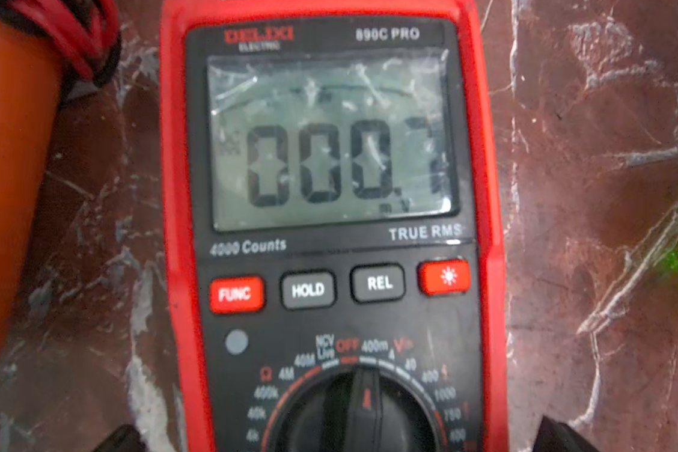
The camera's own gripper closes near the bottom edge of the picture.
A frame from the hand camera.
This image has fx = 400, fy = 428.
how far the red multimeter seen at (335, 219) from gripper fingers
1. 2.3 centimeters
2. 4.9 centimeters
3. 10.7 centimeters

2

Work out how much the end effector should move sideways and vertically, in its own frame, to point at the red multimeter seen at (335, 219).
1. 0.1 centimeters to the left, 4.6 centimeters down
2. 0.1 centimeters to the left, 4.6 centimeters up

2

